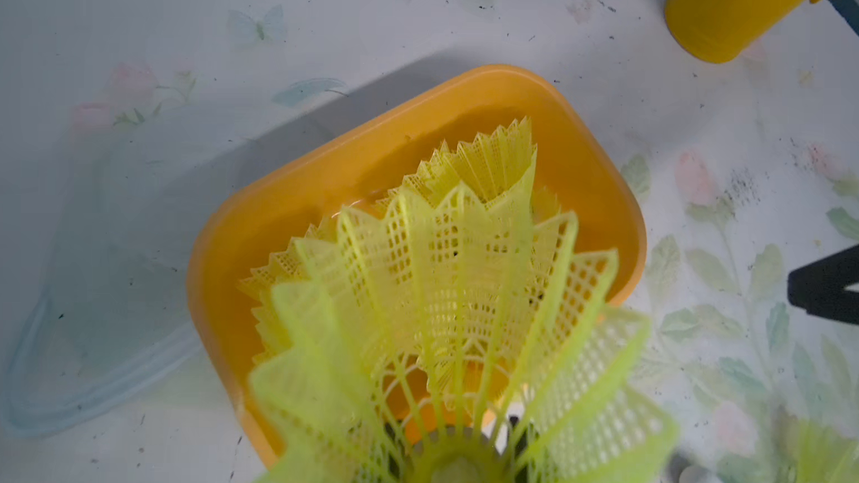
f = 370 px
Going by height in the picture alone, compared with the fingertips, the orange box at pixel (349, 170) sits higher.
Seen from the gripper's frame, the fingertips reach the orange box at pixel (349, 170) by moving 6.7 cm to the left, 0.2 cm up and 16.3 cm forward.
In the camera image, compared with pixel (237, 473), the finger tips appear higher.
